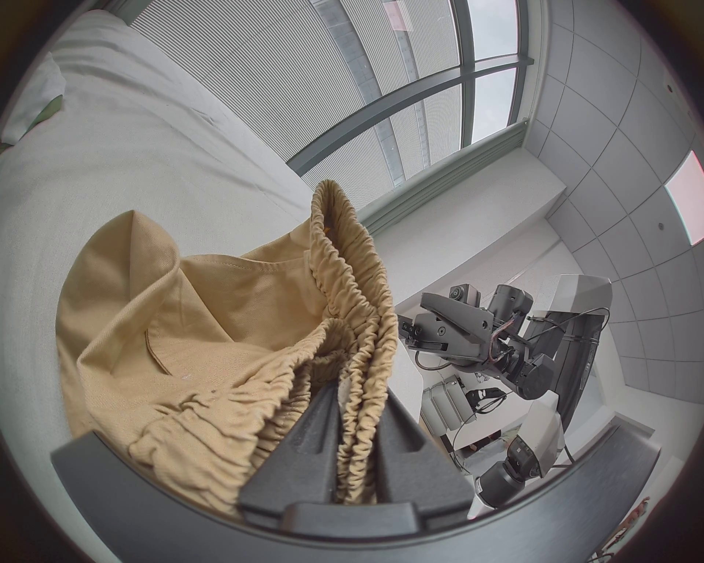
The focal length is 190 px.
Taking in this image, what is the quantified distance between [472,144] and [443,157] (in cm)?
35.0

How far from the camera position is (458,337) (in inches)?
6.72

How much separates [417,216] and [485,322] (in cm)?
200.7

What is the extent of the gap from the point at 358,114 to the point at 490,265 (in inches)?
84.57

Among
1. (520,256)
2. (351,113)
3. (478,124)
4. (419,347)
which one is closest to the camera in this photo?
(419,347)

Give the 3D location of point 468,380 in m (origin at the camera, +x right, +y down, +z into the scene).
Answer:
(1.300, 1.095, 1.764)

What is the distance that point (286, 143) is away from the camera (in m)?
1.029

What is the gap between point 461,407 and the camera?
1637 millimetres

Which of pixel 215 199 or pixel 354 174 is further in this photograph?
pixel 354 174

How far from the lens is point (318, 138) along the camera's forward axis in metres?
1.091

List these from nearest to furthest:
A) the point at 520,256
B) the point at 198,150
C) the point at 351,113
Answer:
1. the point at 198,150
2. the point at 351,113
3. the point at 520,256

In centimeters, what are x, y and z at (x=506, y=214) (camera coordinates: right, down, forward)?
(163.0, -71.0, 158.8)

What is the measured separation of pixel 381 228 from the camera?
6.294ft

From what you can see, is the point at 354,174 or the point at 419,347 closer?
the point at 419,347

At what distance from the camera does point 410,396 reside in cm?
59.9

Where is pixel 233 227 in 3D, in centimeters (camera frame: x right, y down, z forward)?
(-19.6, -9.1, 28.0)

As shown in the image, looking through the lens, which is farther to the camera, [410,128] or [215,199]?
[410,128]

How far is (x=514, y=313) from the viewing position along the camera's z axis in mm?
197

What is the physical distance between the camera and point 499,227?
5.260 feet

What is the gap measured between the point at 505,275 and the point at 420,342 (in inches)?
98.39

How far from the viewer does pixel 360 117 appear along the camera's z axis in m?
1.010

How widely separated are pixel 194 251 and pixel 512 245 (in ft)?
8.993

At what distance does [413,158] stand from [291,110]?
1.078m
